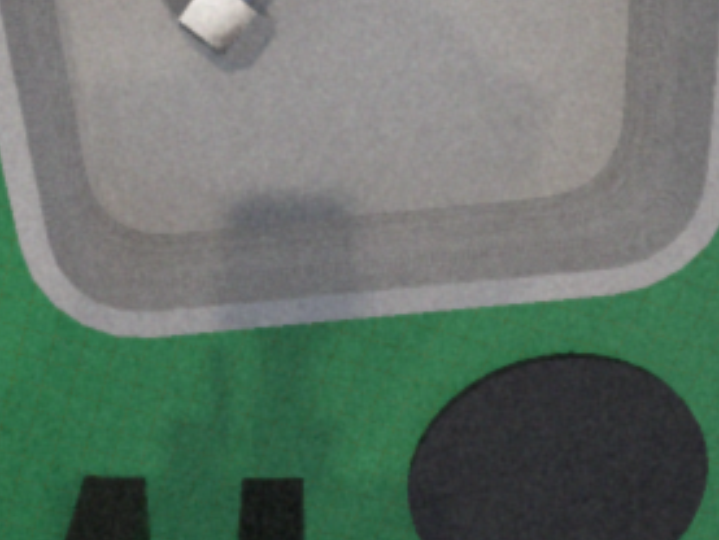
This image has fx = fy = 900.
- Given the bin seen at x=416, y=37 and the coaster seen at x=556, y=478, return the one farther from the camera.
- The coaster is the more distant one.
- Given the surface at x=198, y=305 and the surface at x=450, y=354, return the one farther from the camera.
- The surface at x=450, y=354 is the more distant one.
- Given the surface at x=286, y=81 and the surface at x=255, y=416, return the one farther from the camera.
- The surface at x=255, y=416 is the more distant one.
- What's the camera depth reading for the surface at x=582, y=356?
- 30.7 centimeters.
